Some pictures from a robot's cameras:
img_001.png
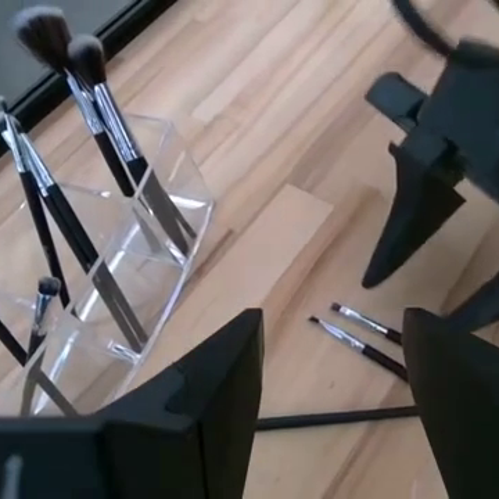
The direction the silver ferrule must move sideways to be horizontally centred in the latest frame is right.
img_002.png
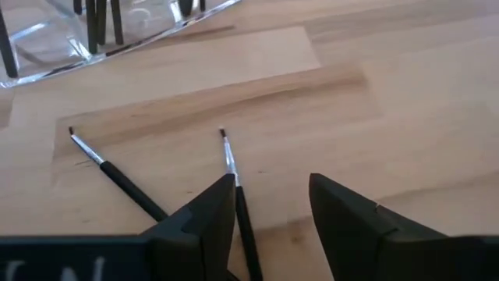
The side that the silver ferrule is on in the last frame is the left.
